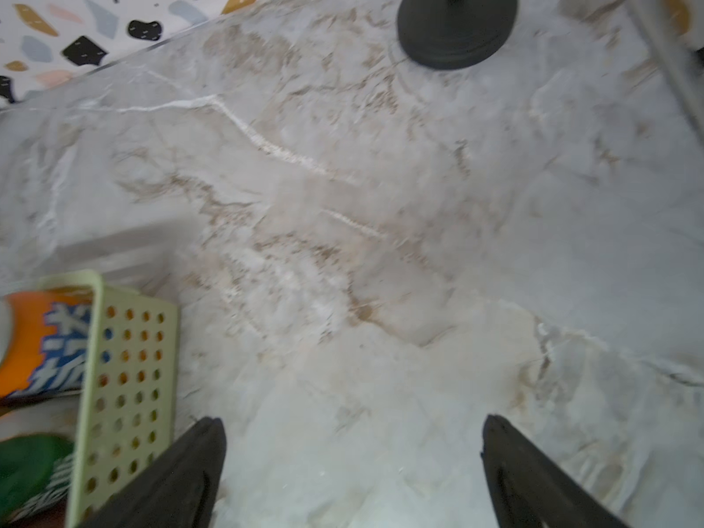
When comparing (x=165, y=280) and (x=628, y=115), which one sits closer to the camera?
(x=628, y=115)

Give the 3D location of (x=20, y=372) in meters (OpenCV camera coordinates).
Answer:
(-0.199, 0.061, 0.180)

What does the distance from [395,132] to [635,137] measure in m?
0.189

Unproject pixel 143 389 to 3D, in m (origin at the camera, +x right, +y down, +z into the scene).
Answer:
(-0.165, 0.092, 0.236)

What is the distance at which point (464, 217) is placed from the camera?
246 millimetres

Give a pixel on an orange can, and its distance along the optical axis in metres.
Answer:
[28, 348], 0.180 metres

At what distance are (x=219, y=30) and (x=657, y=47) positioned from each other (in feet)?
1.490

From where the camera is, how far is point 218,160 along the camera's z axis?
32.3cm

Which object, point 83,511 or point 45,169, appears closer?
point 83,511

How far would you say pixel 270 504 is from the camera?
0.230 meters

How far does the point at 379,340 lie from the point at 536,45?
11.20 inches

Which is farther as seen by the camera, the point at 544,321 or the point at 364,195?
the point at 364,195

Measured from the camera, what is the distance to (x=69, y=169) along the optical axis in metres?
0.378

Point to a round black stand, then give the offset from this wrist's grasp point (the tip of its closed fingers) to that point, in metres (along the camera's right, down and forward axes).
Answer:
[455,31], offset (0.095, -0.251, 0.178)

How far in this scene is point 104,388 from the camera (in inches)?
7.99

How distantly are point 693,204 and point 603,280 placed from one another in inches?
3.22

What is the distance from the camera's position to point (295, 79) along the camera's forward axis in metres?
0.324

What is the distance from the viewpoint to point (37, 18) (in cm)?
37.2

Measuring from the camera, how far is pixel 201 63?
0.366 meters
